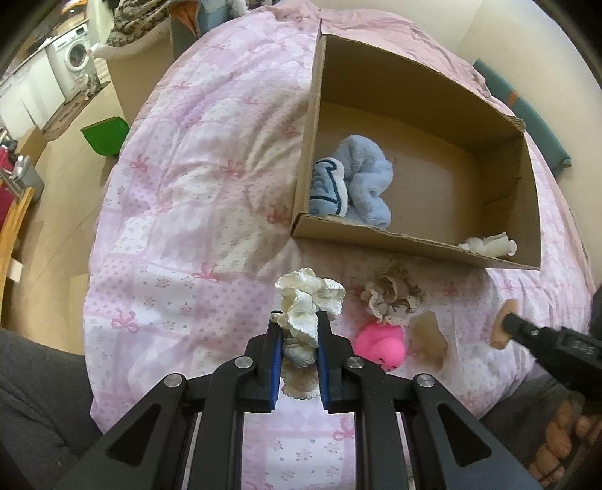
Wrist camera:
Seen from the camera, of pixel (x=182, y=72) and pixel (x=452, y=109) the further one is pixel (x=182, y=72).
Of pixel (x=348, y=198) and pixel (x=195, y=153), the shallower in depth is pixel (x=348, y=198).
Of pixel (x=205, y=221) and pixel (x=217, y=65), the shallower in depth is pixel (x=205, y=221).
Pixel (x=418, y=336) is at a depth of 19.5 centimeters.
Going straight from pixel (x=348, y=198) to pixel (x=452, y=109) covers 18.7 centimeters.
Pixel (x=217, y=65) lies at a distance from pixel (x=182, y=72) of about 5.7 centimeters.
